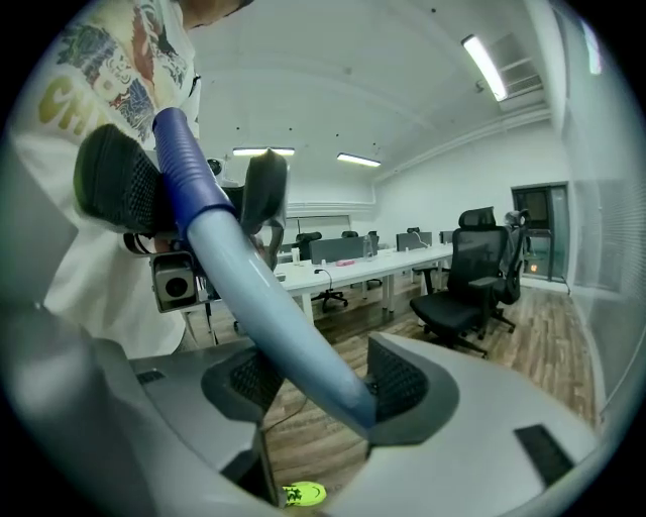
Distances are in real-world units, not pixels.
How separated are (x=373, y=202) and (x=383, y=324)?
4.375 m

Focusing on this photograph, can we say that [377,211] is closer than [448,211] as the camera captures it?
No

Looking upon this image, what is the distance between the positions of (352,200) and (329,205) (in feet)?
2.742

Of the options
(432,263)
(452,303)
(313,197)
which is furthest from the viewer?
(313,197)

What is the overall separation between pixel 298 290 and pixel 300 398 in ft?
2.587

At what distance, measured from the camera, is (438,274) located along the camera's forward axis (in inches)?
91.34

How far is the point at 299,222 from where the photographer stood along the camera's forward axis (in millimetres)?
4628

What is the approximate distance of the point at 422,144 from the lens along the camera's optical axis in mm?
2907

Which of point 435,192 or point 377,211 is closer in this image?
point 435,192

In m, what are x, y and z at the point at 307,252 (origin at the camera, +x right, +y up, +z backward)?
(-0.371, 0.141, -2.845)

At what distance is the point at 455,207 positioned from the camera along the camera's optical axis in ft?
9.012

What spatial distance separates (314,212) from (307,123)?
235.8cm

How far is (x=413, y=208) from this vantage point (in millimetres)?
3776

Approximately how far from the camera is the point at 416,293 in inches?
95.12

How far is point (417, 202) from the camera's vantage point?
11.863 feet

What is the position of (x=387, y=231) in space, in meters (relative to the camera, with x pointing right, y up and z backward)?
(1.995, 0.955, -4.817)

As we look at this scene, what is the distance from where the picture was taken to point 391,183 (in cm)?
422.9

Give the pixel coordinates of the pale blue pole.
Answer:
(272,302)
